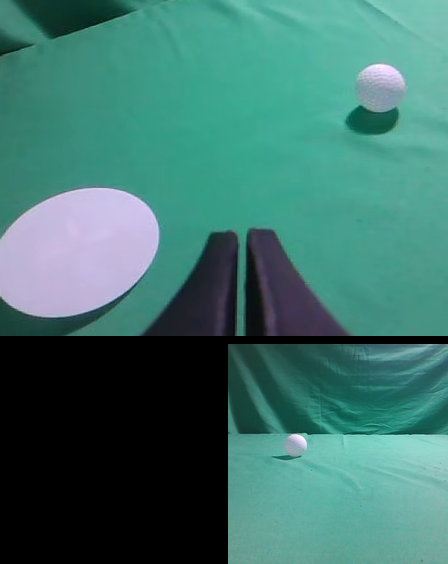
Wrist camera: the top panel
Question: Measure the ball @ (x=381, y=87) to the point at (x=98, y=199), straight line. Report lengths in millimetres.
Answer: 243 millimetres

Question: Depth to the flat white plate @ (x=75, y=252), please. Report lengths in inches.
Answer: 15.4 inches

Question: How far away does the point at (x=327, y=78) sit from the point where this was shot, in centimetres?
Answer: 50.0 centimetres

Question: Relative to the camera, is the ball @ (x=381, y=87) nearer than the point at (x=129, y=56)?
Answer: yes

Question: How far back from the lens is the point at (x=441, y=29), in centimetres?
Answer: 51.9 centimetres

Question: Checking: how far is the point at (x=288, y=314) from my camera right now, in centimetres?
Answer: 8.4 centimetres

